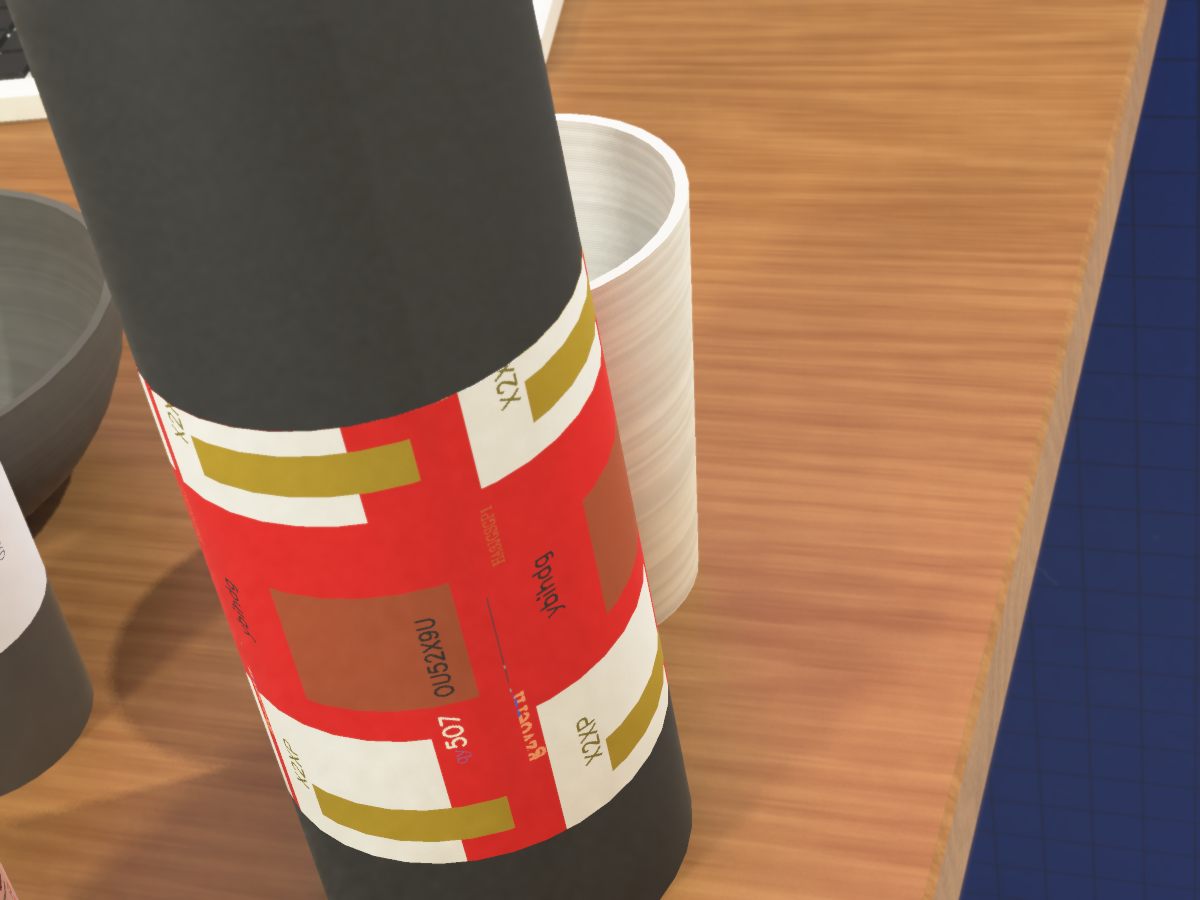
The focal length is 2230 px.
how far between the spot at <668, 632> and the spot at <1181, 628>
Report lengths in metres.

0.617 metres

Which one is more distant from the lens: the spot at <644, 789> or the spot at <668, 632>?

The spot at <668, 632>

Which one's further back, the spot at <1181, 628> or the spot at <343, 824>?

The spot at <1181, 628>

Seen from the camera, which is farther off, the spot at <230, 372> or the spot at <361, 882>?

The spot at <361, 882>

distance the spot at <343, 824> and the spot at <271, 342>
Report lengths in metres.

0.129 metres

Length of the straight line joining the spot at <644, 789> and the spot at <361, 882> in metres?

0.064 metres

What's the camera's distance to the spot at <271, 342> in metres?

0.382 metres

